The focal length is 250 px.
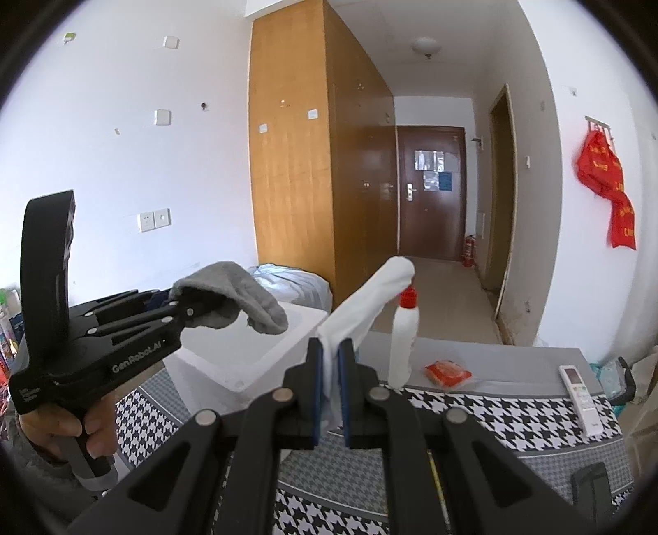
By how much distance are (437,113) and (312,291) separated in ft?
10.890

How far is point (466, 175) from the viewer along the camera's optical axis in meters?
3.020

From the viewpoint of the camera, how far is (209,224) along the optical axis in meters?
1.298

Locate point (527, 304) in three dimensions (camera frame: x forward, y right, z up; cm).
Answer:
(123.8, 125.7, -15.6)

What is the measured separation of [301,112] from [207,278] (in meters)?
1.477

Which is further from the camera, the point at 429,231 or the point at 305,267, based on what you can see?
the point at 429,231

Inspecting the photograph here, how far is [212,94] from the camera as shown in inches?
42.09

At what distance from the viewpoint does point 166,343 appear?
116 mm

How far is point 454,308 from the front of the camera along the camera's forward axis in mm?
2150

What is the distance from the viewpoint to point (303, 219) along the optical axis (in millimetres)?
1506

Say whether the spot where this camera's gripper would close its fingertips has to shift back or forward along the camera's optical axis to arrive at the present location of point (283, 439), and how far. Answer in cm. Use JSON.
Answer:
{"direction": "back", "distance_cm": 6.6}

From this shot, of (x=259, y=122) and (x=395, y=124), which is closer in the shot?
(x=259, y=122)

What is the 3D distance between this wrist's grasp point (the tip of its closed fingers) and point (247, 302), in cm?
8.3

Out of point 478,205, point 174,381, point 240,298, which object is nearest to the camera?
point 240,298

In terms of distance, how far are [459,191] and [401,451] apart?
12.629ft

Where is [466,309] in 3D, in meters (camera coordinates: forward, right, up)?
(2.119, 1.290, -0.273)

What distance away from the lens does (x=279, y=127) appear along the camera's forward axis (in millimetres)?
1340

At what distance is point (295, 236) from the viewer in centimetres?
157.0

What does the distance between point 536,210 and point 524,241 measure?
0.292 meters

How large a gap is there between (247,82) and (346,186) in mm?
1048

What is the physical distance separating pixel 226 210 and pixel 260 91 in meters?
0.850

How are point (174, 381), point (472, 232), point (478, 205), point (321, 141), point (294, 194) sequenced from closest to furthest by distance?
1. point (174, 381)
2. point (321, 141)
3. point (294, 194)
4. point (478, 205)
5. point (472, 232)

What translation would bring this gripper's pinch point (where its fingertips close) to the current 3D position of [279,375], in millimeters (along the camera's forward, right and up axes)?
(113, -53, -61)

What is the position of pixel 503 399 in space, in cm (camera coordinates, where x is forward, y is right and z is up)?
(31.8, 29.7, -20.4)

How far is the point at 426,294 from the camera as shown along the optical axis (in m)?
2.476

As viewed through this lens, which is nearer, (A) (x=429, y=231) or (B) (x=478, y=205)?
(B) (x=478, y=205)

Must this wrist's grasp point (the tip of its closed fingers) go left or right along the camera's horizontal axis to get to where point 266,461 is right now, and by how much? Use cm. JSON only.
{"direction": "left", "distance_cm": 1.6}
